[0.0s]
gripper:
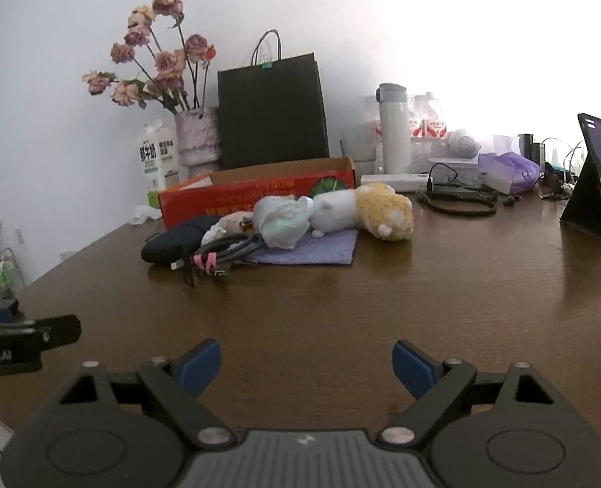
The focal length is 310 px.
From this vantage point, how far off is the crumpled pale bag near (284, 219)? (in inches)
13.5 inches
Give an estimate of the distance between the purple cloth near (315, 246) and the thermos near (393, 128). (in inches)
16.0 inches
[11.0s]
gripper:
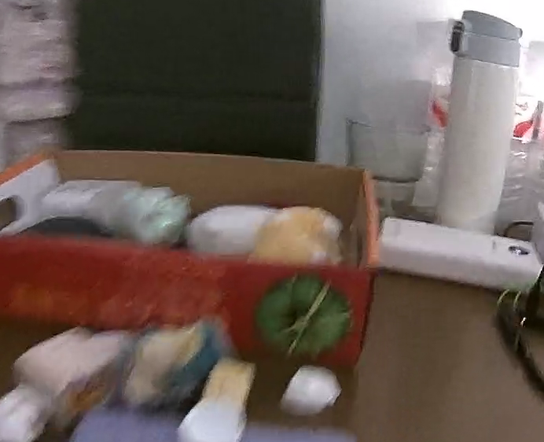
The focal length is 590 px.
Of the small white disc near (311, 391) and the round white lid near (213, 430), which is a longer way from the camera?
the small white disc
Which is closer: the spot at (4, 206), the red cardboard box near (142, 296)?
the red cardboard box near (142, 296)
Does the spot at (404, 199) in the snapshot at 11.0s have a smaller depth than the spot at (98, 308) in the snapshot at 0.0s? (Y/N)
N
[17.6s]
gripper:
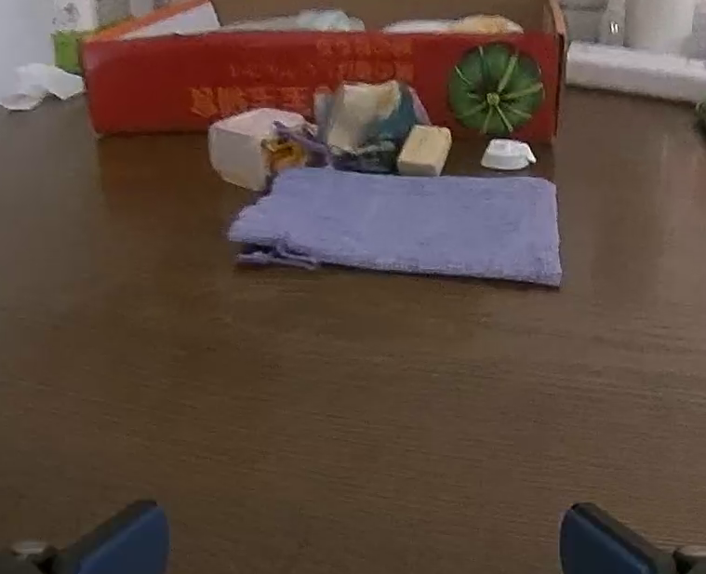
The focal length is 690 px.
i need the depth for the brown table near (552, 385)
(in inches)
8.9 inches
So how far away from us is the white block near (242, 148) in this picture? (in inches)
14.3 inches
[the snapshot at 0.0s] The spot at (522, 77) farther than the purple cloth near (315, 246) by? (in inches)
10.0 inches
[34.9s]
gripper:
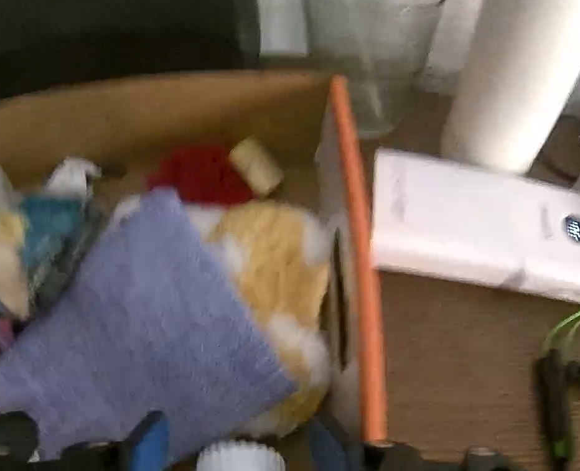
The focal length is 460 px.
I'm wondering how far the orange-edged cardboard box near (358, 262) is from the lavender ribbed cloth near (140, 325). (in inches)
3.5 inches
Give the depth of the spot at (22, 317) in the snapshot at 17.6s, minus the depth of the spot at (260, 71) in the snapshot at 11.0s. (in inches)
-11.3 inches
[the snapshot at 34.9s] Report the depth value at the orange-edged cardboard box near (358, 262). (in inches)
6.8 inches
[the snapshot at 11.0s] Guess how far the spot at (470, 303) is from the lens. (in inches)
18.0 inches
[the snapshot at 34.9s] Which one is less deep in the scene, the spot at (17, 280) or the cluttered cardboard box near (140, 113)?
the spot at (17, 280)
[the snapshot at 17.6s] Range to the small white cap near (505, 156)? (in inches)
14.9 inches
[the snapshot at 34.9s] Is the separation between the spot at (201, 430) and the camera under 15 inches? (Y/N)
Y
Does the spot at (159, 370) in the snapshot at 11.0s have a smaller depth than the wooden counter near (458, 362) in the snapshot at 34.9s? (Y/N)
N
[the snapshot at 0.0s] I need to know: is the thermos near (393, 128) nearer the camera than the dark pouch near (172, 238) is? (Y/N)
N
